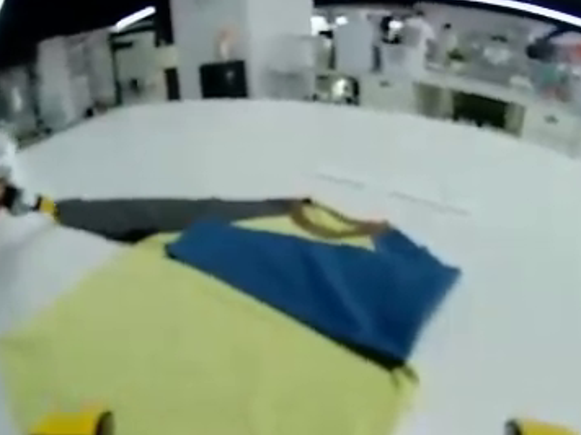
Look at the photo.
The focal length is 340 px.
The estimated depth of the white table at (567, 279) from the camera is 31 centimetres.
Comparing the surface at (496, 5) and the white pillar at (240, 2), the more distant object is the surface at (496, 5).
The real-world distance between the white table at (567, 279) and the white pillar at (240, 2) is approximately 299 centimetres.
